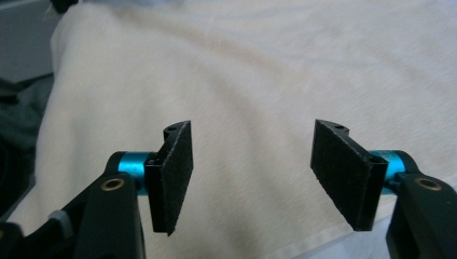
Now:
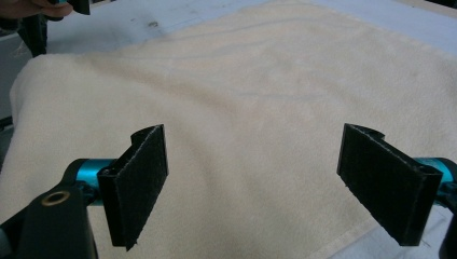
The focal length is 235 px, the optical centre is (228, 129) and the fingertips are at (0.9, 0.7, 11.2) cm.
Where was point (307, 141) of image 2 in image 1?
[357, 108]
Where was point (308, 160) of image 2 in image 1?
[358, 125]
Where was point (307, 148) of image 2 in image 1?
[356, 114]
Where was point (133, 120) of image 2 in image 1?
[173, 74]
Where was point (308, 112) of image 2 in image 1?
[359, 79]
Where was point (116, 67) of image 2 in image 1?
[156, 20]
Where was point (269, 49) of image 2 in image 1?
[317, 14]
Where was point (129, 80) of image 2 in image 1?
[169, 34]
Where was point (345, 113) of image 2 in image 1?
[399, 84]
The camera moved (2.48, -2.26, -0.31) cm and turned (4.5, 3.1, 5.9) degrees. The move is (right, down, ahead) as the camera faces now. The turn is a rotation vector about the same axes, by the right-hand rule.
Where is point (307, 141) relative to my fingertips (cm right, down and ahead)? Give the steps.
Same point in image 1: (357, 108)
Lens distortion: small
Corrected for the turn = (357, 108) rotated by (-4.5, -3.1, -5.9) degrees = (338, 115)
Parallax in x = 338 - 307 = 31 px
Pixels from centre = 338 - 228 = 110 px
Depth = (focal length · move right - pixels from centre · move ahead) / parallax = (235 · 2.48 - 110 · (-0.31)) / 31 = (582.8 - (-34.1)) / 31 = 616.9 / 31 = 19.9 cm
Right of the camera = (x - centre x) · depth / focal length = (307 - 228) · 19.9 / 235 = 6.7 cm
Down from the camera = (y - centre y) · depth / focal length = (141 - 129) · 19.9 / 235 = 1.0 cm
From the fingertips = (right, down, depth) - fingertips = (6.7, 1.0, 19.9) - (0.9, 0.7, 11.2) = (5.8, 0.3, 8.7) cm
Would the fingertips close on that exact spot? no
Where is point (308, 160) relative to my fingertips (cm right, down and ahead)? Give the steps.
Same point in image 1: (358, 125)
Lens distortion: small
Corrected for the turn = (358, 125) rotated by (-4.5, -3.1, -5.9) degrees = (342, 131)
Parallax in x = 342 - 308 = 34 px
Pixels from centre = 342 - 228 = 114 px
Depth = (focal length · move right - pixels from centre · move ahead) / parallax = (235 · 2.48 - 114 · (-0.31)) / 34 = (582.8 - (-35.34)) / 34 = 618.14 / 34 = 18.2 cm
Right of the camera = (x - centre x) · depth / focal length = (308 - 228) · 18.2 / 235 = 6.2 cm
Down from the camera = (y - centre y) · depth / focal length = (160 - 129) · 18.2 / 235 = 2.4 cm
From the fingertips = (right, down, depth) - fingertips = (6.2, 2.4, 18.2) - (0.9, 0.7, 11.2) = (5.3, 1.7, 7.0) cm
Would the fingertips close on that exact spot? no
